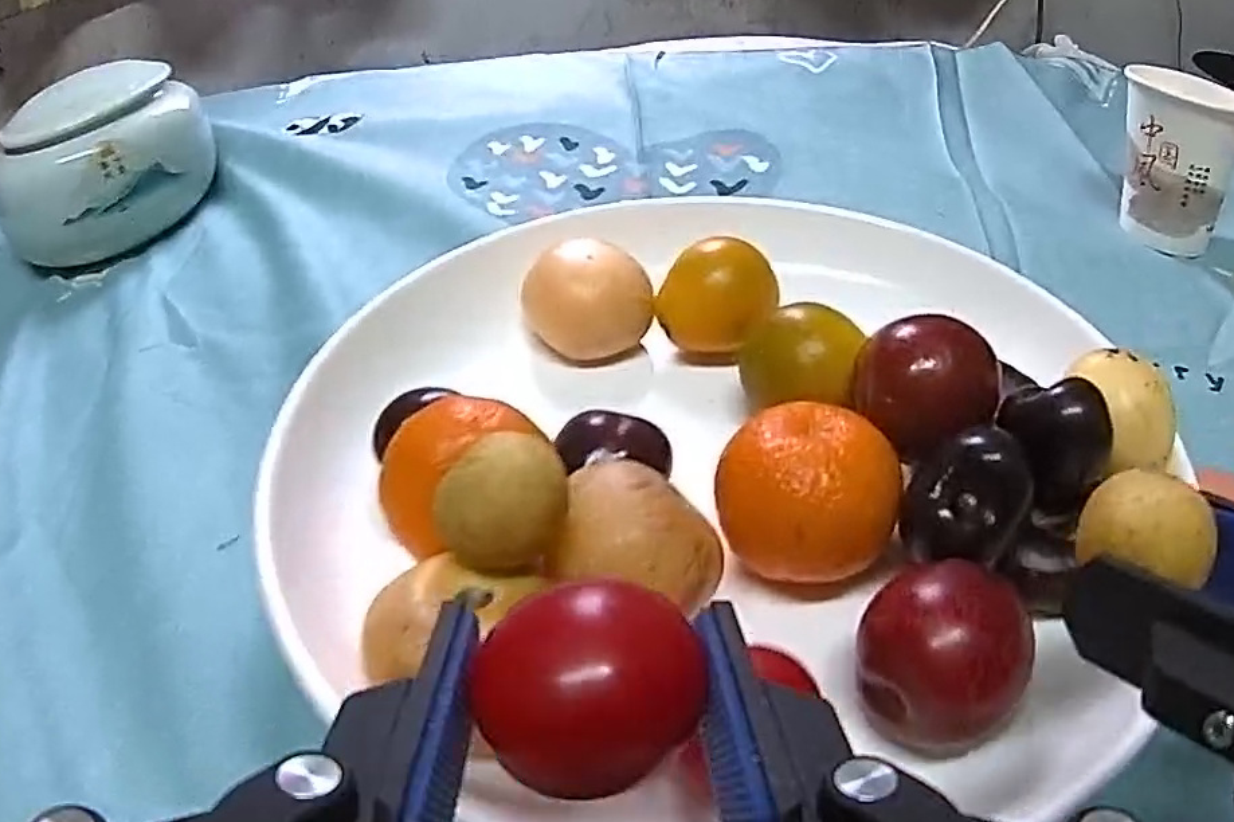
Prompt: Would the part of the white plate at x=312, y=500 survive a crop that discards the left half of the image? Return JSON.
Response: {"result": "no"}

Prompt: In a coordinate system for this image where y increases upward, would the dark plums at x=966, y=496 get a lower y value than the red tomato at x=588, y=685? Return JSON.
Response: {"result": "no"}

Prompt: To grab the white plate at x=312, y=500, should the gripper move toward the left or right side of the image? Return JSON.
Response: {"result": "left"}

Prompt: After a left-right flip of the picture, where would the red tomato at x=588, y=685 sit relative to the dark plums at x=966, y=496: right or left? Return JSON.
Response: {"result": "right"}

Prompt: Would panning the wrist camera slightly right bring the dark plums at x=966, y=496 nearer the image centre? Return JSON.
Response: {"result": "yes"}

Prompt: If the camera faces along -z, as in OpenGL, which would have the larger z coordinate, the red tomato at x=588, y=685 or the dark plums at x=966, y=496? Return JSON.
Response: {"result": "the red tomato"}

